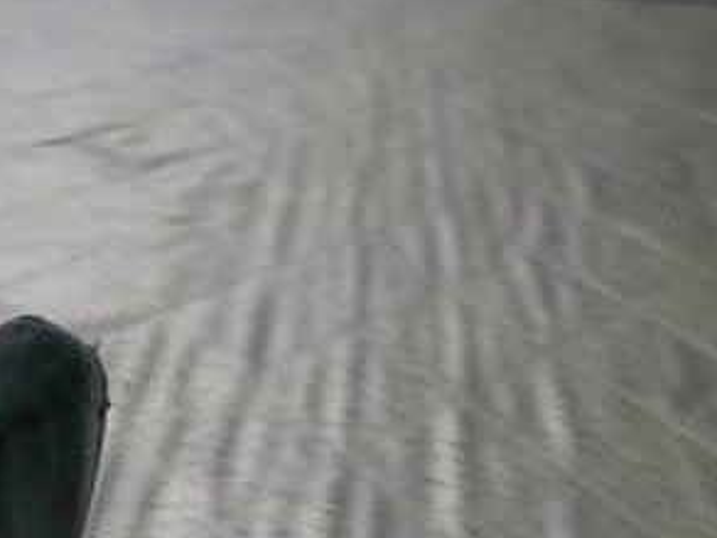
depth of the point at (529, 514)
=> Estimated at 0.575 m.
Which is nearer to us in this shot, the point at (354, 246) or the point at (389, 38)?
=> Should be the point at (354, 246).
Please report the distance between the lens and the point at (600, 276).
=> It's roughly 0.791 m from the lens.
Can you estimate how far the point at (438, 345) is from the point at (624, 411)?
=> About 0.133 m.
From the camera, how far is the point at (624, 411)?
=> The point at (624, 411) sits about 0.658 m away.
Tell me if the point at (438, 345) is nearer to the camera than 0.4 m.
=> No
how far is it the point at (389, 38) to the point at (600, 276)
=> 0.491 m
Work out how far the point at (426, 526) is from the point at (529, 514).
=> Around 0.063 m, point to point.
